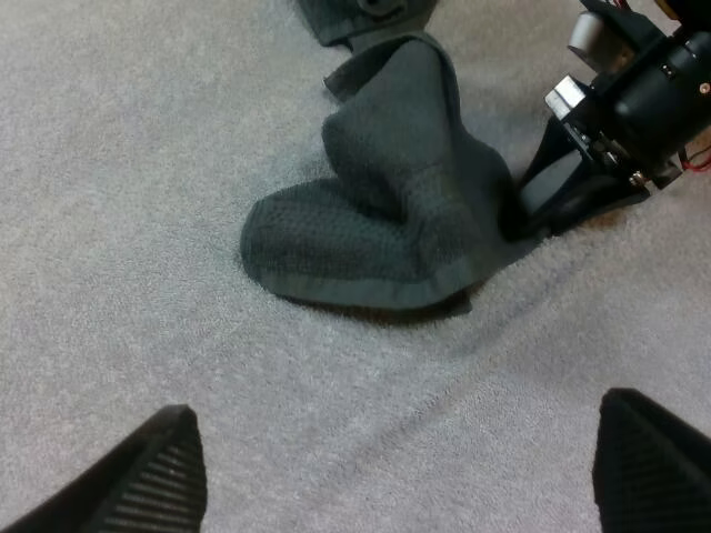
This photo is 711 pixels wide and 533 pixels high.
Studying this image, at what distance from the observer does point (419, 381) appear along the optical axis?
404 mm

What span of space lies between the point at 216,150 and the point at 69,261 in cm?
12.6

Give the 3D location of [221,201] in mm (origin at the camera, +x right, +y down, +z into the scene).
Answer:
(-100, -53, 461)

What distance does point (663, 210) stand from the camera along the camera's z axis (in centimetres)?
48.4

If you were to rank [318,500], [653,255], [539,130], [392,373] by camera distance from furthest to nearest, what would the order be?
[539,130], [653,255], [392,373], [318,500]

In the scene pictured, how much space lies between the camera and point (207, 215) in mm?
454

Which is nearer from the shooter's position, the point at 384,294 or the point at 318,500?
the point at 318,500

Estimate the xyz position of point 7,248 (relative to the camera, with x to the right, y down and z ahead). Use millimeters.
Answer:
(-228, -19, 429)

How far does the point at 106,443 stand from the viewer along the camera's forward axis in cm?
37.2

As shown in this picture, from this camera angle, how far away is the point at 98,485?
0.246 ft

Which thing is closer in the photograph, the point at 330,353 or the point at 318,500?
the point at 318,500

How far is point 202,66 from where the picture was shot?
523 mm

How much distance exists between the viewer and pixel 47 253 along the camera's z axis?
429 millimetres

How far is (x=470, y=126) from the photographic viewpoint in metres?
0.512

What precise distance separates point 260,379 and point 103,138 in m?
0.217

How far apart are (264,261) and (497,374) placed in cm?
15.9

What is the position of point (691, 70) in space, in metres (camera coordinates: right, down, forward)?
(0.176, -0.114, 0.372)

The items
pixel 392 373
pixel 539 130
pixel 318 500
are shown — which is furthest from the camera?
pixel 539 130

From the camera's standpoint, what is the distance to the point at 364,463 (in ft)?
1.235

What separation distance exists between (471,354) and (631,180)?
0.466 ft

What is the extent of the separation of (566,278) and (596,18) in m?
0.164

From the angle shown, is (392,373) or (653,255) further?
(653,255)
